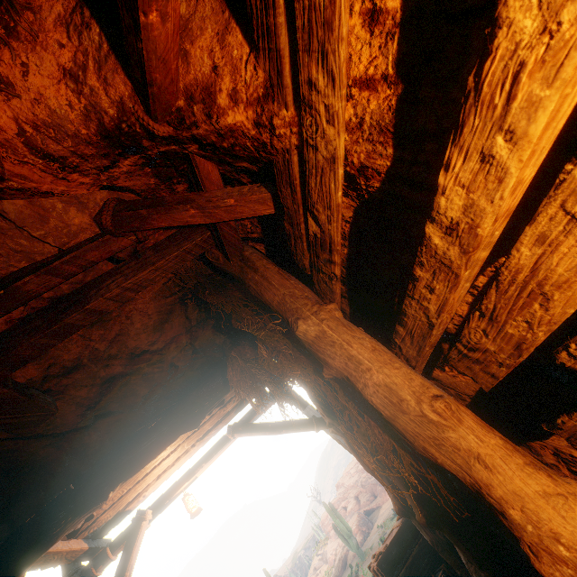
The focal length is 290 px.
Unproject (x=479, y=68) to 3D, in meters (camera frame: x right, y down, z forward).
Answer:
(0.51, -0.59, 0.77)

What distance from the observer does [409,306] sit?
1551mm

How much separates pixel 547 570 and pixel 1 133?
338 centimetres

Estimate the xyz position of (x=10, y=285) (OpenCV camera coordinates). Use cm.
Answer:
(-188, -2, 195)

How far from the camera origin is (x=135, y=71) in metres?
1.38

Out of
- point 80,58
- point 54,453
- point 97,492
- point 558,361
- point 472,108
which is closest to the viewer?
point 472,108

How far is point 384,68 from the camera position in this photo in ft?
3.59

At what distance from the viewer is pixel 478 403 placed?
7.46ft

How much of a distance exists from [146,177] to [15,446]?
2.81 m

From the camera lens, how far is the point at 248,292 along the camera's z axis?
9.67ft

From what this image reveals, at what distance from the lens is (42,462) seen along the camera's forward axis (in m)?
2.99

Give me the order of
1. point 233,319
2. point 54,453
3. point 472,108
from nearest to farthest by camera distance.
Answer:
point 472,108 → point 233,319 → point 54,453

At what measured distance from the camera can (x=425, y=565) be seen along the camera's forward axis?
430 centimetres

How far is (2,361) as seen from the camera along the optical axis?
198 centimetres

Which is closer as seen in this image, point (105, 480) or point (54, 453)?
point (54, 453)

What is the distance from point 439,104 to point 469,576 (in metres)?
5.81

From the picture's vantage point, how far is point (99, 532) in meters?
4.99

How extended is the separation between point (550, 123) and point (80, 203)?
2.48 metres

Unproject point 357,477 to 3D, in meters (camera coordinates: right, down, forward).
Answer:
(7.28, 19.95, 30.47)

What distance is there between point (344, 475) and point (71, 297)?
130 ft

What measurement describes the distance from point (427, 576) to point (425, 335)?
4.91 metres

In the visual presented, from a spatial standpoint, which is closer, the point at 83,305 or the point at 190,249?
the point at 83,305
